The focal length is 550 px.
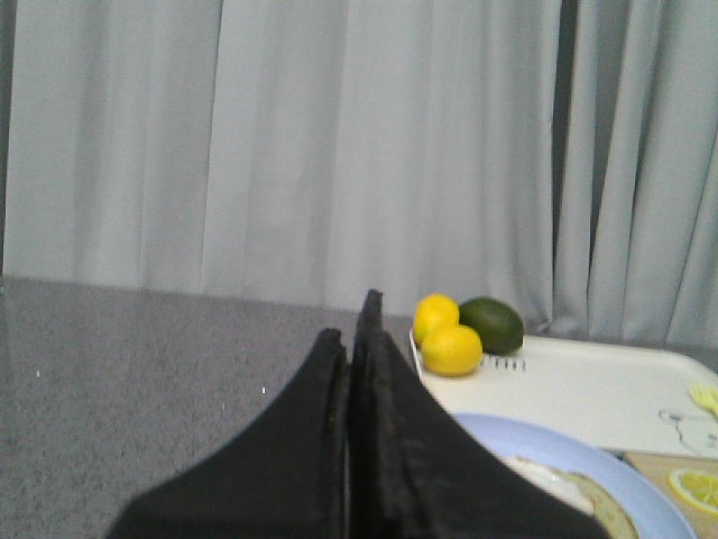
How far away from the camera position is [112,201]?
0.786 metres

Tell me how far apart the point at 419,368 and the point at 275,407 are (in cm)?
56.0

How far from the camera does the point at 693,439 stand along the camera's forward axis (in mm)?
559

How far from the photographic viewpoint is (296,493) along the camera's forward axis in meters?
0.060

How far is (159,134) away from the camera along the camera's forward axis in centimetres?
76.5

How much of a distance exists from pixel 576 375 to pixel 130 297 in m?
0.600

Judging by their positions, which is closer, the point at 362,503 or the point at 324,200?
the point at 362,503

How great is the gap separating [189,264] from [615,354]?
23.99 inches

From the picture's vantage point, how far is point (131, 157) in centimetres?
77.3

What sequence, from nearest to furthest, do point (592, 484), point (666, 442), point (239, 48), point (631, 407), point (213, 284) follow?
1. point (592, 484)
2. point (666, 442)
3. point (631, 407)
4. point (239, 48)
5. point (213, 284)

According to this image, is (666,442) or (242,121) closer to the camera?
(666,442)

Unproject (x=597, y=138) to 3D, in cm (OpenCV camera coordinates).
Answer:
(33.3, -14.8, 77.7)

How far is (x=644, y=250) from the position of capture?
0.810m

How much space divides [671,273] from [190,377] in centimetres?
68.8

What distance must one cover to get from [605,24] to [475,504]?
32.46 inches

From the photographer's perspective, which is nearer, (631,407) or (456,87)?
(631,407)

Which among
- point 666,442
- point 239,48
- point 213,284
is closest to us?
point 666,442

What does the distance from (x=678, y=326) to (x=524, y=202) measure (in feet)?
1.022

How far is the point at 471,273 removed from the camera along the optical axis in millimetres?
821

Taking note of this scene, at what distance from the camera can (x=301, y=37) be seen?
2.465ft

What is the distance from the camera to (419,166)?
30.69 inches

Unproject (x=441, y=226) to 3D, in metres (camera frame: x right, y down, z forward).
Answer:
(0.119, -0.027, 0.800)

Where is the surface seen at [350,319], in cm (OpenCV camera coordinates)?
(-1.3, 10.7, 78.3)
